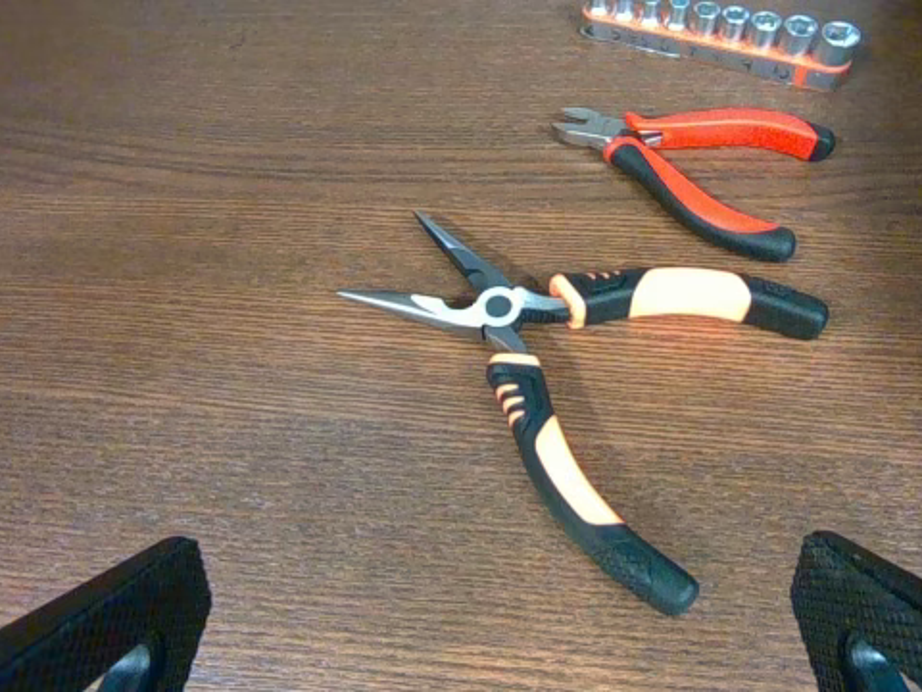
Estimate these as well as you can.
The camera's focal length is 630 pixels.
**What is the projected distance from the fingertips to the orange-and-black long-nose pliers at <590, 298> along the approach direction? [inches] Tell me briefly.**
4.9 inches forward.

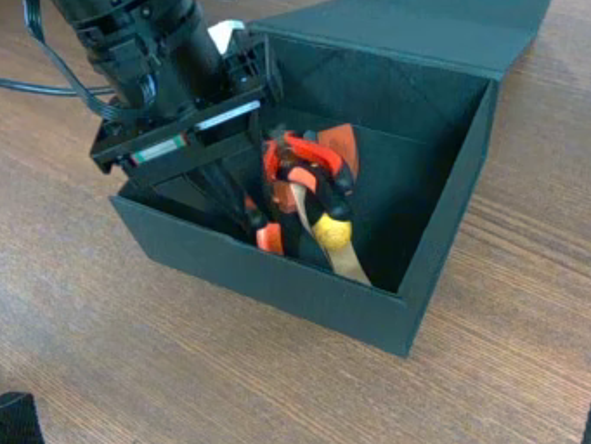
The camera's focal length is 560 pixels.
**What is the projected distance from the fingertips to the dark green container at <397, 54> along the approach direction? [inches] Tell me briefly.**
13.6 inches forward.

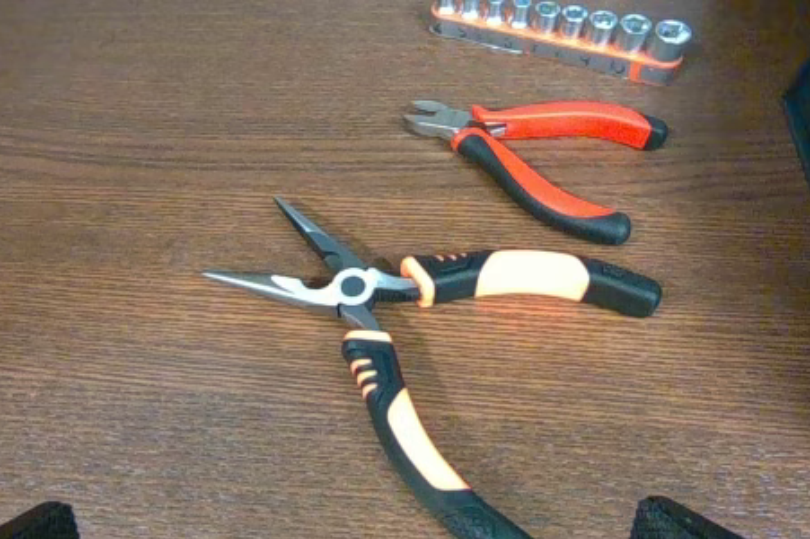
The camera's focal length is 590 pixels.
**What is the projected distance from the fingertips to the orange-and-black long-nose pliers at <439, 279> along the approach direction? [inches] Tell me briefly.**
4.9 inches forward.

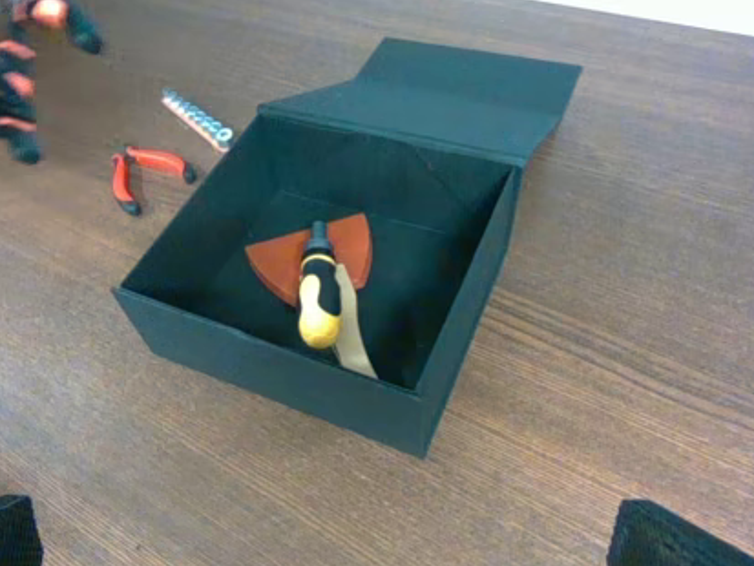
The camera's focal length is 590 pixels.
**What is the projected distance from the fingertips to the black-and-yellow stubby screwdriver along the approach direction? [inches] Tell me briefly.**
11.7 inches forward.

